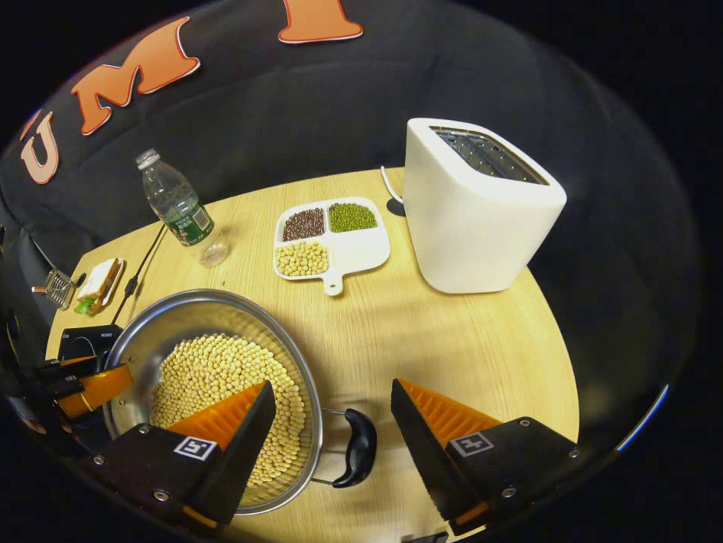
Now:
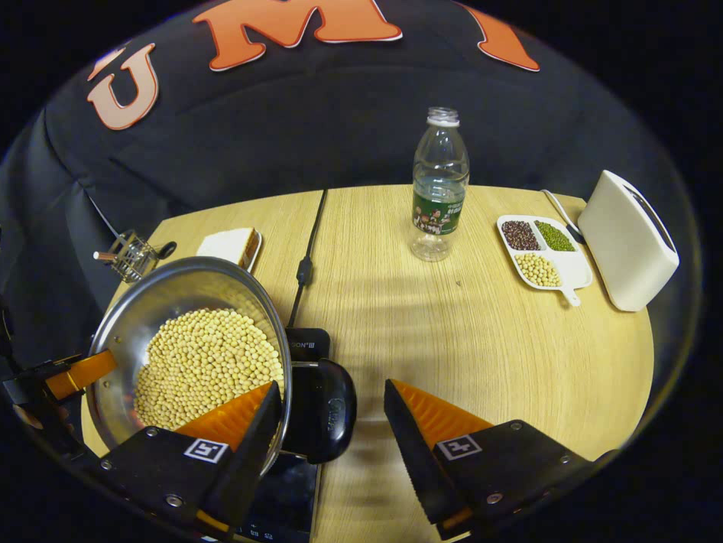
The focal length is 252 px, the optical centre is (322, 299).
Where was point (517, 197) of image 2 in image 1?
[336, 183]
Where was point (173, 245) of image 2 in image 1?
[85, 276]
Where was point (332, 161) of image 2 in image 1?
hidden
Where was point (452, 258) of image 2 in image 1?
[228, 261]
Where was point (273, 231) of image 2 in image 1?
[134, 256]
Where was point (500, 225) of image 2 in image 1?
[286, 218]
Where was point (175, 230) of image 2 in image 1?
[87, 263]
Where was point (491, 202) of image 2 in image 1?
[300, 195]
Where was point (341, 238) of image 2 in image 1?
[165, 257]
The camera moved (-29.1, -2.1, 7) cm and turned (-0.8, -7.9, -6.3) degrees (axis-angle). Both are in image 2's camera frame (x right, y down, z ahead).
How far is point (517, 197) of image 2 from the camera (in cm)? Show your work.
Match in image 1: (336, 183)
Lens distortion: too large to triangulate
Depth ≈ 38.0 cm
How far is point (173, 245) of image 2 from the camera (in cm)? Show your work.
Match in image 1: (85, 276)
Lens distortion: too large to triangulate
Depth ≈ 54.6 cm
